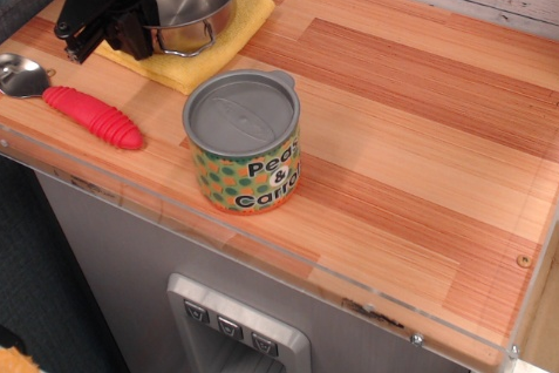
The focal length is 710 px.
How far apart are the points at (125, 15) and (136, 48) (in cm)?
3.3
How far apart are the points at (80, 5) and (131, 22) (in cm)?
3.8
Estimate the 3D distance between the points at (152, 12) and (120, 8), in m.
0.03
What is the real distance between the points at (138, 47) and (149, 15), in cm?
2.3
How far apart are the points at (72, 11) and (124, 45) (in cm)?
4.6
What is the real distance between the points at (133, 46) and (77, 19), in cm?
5.3
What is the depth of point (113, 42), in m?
0.49
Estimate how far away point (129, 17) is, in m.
0.46
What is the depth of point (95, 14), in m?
0.45
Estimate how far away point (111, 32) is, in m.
0.46
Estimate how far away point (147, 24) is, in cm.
48.5
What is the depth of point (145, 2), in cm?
46.6
